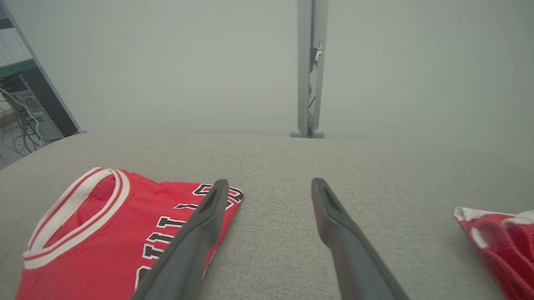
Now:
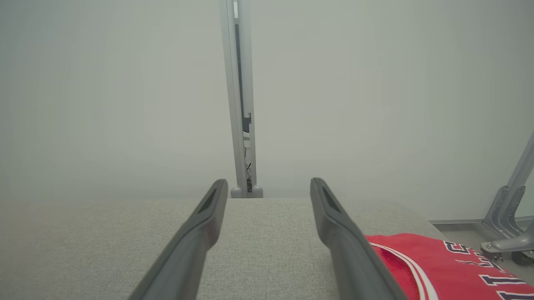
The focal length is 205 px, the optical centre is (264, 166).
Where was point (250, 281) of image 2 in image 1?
hidden
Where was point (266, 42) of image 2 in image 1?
out of view
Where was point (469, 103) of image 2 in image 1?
out of view
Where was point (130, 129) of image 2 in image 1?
[194, 63]
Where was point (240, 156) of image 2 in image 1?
[304, 93]
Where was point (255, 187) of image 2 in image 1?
[316, 131]
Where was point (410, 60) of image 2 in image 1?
out of view
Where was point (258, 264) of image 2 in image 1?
[341, 199]
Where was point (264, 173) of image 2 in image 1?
[329, 115]
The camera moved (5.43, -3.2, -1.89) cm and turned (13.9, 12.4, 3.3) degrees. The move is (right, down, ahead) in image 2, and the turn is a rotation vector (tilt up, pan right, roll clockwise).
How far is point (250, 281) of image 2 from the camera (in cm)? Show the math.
In image 1: hidden, so can't triangulate
Depth by eye: about 25.8 cm
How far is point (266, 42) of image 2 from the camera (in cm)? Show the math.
In image 1: out of view, so can't triangulate
Depth by eye: about 58.2 cm
